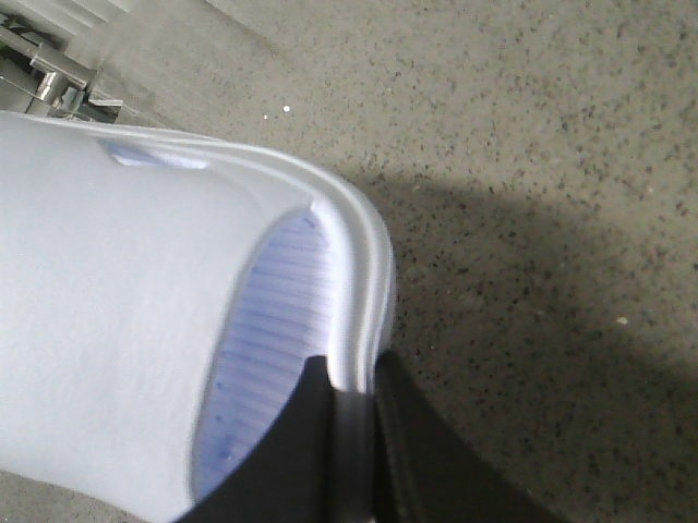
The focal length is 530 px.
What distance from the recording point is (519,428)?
7.16 inches

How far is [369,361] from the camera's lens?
0.10 meters

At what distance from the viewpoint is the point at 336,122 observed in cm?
33.7

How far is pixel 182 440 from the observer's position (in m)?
0.13

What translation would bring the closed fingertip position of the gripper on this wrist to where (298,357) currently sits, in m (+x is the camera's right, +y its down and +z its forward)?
(-0.015, -0.003, 0.026)

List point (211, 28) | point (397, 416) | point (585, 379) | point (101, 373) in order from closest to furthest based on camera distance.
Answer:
point (397, 416) < point (101, 373) < point (585, 379) < point (211, 28)

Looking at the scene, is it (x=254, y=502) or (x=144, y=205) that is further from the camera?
(x=144, y=205)

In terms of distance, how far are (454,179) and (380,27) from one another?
14.7 cm

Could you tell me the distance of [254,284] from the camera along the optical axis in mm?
146

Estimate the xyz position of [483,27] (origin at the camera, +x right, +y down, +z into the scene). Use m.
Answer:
(0.066, -0.112, 0.271)

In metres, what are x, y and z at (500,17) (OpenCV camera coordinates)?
(0.072, -0.115, 0.265)

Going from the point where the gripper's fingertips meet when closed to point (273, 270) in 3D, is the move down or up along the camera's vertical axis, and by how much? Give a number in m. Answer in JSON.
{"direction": "up", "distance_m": 0.026}

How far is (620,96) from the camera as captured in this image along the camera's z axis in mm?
203

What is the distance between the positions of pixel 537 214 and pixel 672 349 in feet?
0.23

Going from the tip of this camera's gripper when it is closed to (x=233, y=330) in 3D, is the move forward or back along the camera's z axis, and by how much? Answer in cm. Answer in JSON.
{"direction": "forward", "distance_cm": 3.0}

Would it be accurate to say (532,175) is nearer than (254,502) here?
No

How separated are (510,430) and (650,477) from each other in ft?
0.14

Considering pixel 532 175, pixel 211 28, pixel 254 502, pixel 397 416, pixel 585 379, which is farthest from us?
pixel 211 28

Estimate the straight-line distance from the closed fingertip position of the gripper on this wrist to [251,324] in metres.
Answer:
0.04

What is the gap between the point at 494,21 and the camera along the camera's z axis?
0.27 metres

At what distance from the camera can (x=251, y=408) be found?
145mm

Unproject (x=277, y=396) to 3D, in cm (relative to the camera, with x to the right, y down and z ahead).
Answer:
(-2.0, 3.9, 14.4)

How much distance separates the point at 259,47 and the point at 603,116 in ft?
1.14

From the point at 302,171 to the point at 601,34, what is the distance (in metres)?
0.15

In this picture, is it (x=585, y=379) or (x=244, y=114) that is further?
(x=244, y=114)

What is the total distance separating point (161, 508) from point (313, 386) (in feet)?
0.21

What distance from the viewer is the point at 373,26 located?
1.139 feet
